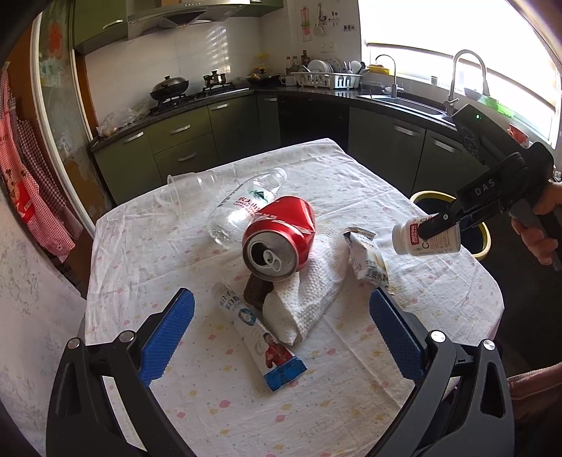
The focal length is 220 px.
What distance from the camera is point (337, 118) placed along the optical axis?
0.973m

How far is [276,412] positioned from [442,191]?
915 mm

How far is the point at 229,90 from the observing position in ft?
4.610

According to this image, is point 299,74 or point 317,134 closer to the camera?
point 317,134

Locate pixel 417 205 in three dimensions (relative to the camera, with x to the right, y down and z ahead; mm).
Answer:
(336, -64, 447)

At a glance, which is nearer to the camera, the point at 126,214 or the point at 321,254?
the point at 321,254

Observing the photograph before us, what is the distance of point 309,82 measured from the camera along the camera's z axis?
49.29 inches

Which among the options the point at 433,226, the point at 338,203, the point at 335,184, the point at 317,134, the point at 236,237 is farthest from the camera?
the point at 317,134

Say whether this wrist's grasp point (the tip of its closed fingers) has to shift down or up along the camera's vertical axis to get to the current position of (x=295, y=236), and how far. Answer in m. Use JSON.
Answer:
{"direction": "up", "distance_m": 0.030}

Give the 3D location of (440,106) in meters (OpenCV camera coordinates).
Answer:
(0.948, -0.735, 0.844)

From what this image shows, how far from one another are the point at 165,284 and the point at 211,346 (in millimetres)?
114

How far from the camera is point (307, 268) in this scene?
0.748ft

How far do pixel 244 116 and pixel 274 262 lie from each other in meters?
1.582

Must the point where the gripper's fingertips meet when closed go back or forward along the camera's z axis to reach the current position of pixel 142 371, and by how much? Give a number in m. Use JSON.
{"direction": "back", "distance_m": 0.077}

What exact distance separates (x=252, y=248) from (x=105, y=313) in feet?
0.817

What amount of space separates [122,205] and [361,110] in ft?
3.223

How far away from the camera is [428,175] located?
712mm

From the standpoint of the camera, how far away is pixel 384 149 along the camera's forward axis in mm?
846

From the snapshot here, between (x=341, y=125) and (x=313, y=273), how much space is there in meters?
0.995

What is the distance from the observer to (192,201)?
397 mm

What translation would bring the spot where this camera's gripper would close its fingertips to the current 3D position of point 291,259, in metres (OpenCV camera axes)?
(0.011, -0.009, 0.064)

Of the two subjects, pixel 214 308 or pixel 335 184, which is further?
pixel 335 184

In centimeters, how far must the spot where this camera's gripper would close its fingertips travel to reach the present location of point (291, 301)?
7.2

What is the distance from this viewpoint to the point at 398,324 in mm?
76

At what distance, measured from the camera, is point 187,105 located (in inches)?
47.00

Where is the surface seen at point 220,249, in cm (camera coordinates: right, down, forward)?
(-8.5, 2.6, 30.3)

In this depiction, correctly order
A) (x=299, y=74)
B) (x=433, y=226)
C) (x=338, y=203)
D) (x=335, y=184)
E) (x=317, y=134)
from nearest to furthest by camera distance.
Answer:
(x=433, y=226) → (x=338, y=203) → (x=335, y=184) → (x=317, y=134) → (x=299, y=74)
